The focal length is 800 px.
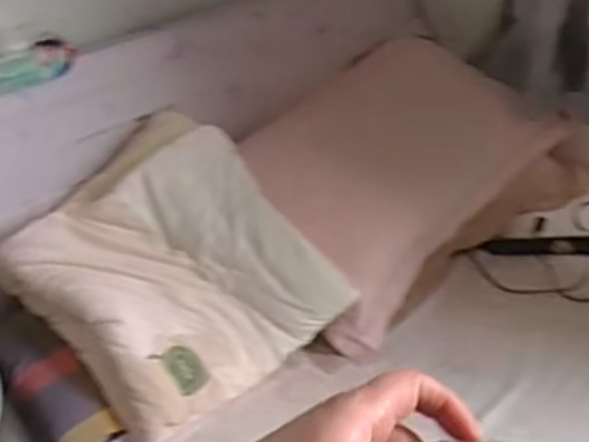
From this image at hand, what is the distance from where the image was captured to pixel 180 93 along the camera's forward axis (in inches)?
60.38

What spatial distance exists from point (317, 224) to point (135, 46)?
46.9cm

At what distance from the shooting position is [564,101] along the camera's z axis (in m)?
1.565

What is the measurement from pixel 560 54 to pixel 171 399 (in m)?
0.952

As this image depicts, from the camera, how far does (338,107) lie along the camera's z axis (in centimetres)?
172.3

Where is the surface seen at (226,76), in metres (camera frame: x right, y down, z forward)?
(-0.136, -0.289, 1.597)

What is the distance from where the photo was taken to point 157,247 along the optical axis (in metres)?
1.340

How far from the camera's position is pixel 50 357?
1.275 meters

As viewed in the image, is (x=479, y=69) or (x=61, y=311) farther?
(x=479, y=69)

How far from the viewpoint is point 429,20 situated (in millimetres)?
1850

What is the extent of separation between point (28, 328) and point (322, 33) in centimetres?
86.4

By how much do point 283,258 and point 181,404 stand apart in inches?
11.25

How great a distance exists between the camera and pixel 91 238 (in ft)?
4.307

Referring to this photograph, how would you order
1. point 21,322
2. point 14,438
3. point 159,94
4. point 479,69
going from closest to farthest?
1. point 14,438
2. point 21,322
3. point 159,94
4. point 479,69

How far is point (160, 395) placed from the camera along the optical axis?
1.201m

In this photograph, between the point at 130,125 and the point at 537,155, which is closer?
the point at 130,125

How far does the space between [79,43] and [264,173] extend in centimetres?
41.6

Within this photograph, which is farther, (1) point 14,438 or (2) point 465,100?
(2) point 465,100

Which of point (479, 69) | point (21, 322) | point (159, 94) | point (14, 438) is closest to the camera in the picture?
point (14, 438)

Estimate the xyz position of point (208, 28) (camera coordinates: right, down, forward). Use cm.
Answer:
(-16.8, -37.9, 156.3)

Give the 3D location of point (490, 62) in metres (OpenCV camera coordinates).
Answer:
(0.407, -0.329, 1.679)

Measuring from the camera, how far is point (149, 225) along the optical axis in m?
1.340

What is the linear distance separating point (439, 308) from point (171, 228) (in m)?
0.498
